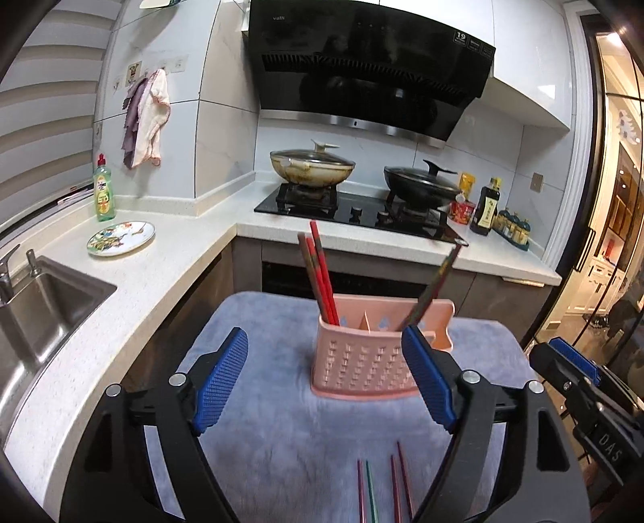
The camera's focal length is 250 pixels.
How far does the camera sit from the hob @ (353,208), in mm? 806 millimetres
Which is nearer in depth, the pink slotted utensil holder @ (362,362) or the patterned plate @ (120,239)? the pink slotted utensil holder
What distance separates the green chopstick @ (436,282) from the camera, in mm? 286 millimetres
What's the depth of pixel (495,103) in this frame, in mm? 890 millimetres
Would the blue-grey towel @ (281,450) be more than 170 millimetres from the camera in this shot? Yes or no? yes
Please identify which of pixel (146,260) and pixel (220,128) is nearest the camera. pixel (146,260)
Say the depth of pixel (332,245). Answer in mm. 696 millimetres
